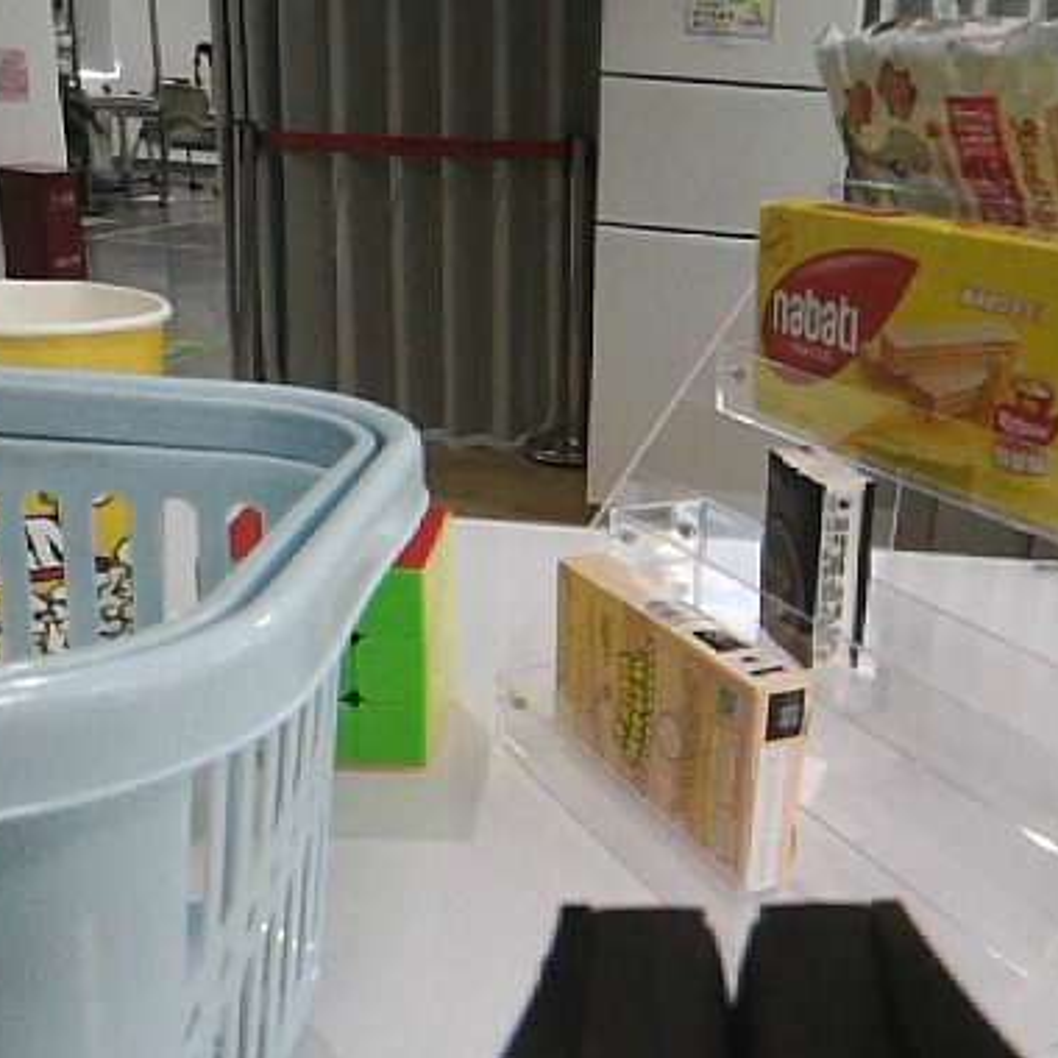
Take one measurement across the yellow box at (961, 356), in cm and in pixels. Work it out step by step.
Actual span ≈ 9.3 cm
Opposite edges: (944, 486), (979, 224)
Span in the image = sqrt((979 - 944)^2 + (486 - 224)^2) = 264 px
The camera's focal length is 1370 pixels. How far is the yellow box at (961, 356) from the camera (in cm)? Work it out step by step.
Depth = focal length * actual span / span in the image = 1370 * 9.3 / 264 = 48.3 cm
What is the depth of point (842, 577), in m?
0.505
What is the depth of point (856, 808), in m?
0.575
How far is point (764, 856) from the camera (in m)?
0.500
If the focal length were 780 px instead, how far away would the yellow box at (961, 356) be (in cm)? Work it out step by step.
Depth = focal length * actual span / span in the image = 780 * 9.3 / 264 = 27.5 cm
